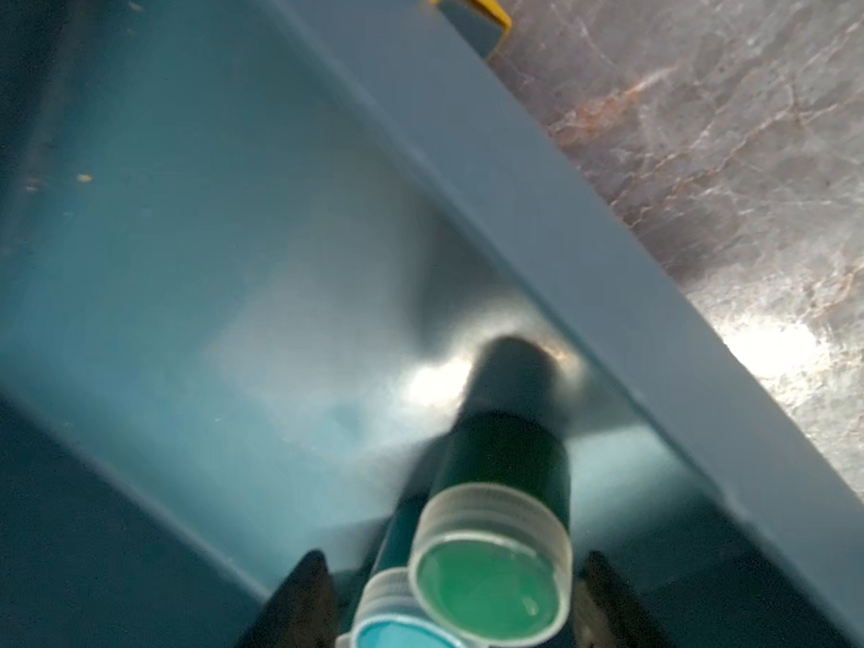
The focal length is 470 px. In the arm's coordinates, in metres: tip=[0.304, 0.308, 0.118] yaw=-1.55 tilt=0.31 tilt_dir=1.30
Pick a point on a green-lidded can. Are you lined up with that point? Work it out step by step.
Green-lidded can: at (492, 589)
Going straight down, the gripper lands at: (456, 567)
Gap right in the image ≈ 0.008 m
Gap up in the image ≈ -0.004 m
Image right, in the arm's axes = (cos(yaw), sin(yaw)) = (cos(-1.55), sin(-1.55)) = (0.021, -1.000)
Image up, in the arm's axes = (-sin(yaw), cos(yaw)) = (1.000, 0.021)
Move = gap right × image right + gap up × image up = 0.008 × (0.021, -1.000) + (-0.004) × (1.000, 0.021) = (-0.004, -0.008) m
Target = tip + move = (0.304, 0.308) + (-0.004, -0.008) = (0.300, 0.300) m
Length of the move = √((-0.004)² + (-0.008)²) = 0.009 m
Lined up (within 0.02 m)? 0.009 < 0.02, so yes
